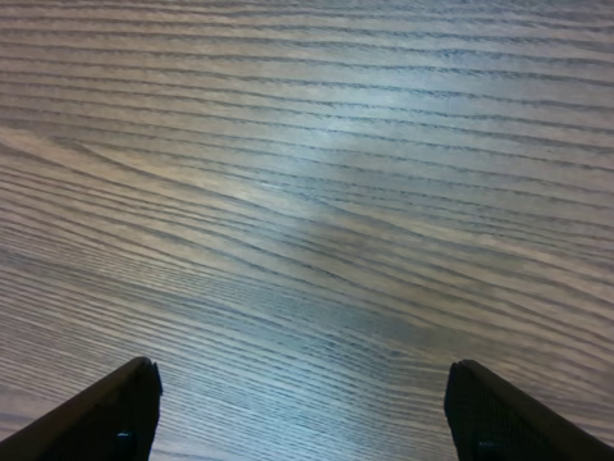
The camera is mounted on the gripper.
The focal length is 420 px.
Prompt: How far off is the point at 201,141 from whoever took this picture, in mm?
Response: Approx. 224 millimeters

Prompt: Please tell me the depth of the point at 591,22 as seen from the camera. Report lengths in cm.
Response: Approx. 19.3 centimeters

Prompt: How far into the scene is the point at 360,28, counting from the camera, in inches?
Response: Approx. 8.1 inches

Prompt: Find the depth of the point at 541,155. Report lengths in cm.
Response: Approx. 20.4 centimeters

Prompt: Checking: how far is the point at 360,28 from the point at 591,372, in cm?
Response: Approx. 21.4 centimeters

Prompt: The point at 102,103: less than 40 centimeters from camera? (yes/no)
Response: Yes

